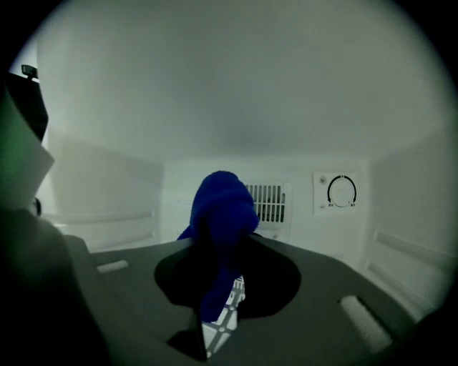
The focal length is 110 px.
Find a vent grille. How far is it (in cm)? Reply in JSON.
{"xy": [269, 197], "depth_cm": 13.2}
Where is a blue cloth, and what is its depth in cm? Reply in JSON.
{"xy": [223, 214], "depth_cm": 7.7}
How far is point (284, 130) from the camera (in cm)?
8.7
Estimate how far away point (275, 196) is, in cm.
12.9
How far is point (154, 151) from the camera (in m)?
0.136
